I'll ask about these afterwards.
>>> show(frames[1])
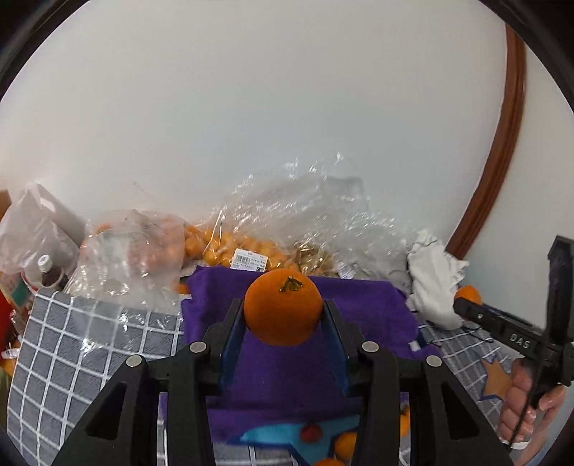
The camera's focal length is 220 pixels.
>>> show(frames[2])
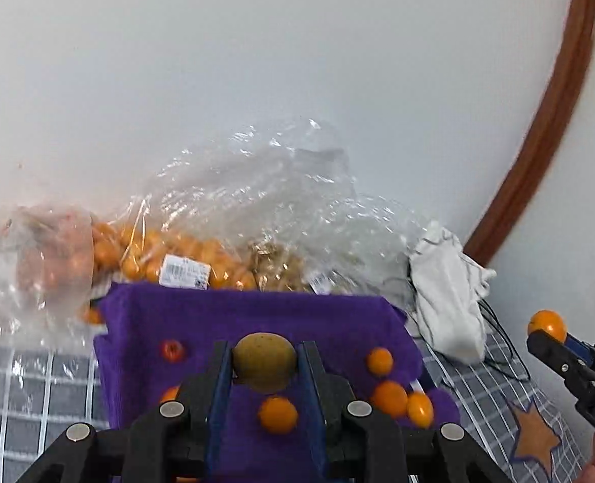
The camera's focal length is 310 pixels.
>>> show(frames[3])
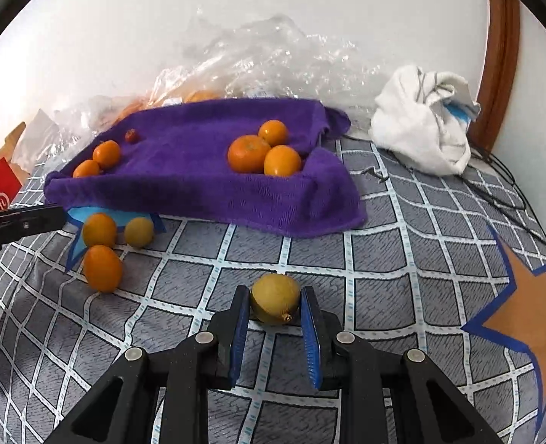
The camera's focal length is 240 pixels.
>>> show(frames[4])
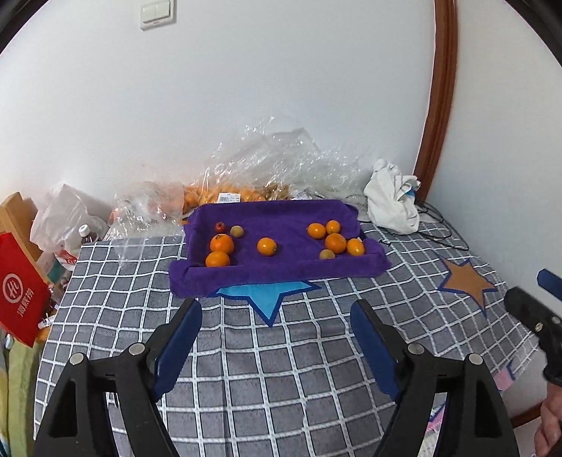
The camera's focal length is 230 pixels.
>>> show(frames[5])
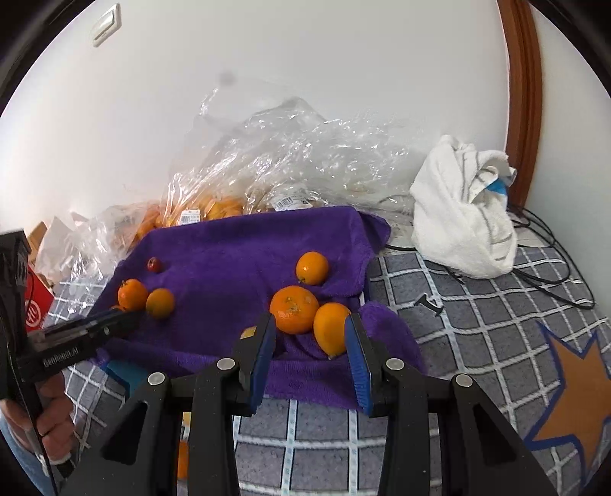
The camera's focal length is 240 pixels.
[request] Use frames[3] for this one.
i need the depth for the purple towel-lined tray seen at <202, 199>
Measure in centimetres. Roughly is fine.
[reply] 17
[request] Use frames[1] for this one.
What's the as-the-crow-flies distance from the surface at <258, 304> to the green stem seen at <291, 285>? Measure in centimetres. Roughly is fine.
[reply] 2
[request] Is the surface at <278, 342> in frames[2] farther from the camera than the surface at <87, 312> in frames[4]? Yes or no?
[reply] No
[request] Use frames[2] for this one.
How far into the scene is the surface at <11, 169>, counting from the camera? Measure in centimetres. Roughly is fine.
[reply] 27
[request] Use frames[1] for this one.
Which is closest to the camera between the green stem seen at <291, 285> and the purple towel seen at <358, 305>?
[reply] green stem
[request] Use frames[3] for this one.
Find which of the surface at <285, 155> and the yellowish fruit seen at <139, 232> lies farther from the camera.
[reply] surface at <285, 155>
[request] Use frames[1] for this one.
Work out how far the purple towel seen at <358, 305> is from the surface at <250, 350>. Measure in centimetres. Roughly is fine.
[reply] 21
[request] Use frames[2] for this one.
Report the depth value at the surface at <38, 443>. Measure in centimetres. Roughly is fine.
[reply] 14
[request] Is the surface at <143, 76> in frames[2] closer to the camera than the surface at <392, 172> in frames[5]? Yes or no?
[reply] Yes
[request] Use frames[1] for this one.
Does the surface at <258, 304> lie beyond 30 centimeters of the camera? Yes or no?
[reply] No
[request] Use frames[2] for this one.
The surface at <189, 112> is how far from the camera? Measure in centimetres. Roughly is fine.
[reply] 34
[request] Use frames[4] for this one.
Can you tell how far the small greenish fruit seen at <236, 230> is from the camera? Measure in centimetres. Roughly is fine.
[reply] 45
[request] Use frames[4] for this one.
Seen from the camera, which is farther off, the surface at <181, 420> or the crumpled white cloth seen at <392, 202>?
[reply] crumpled white cloth seen at <392, 202>
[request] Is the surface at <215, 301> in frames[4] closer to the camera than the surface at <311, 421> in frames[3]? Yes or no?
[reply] No
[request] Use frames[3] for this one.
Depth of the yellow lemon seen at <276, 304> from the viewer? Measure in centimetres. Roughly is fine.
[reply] 11
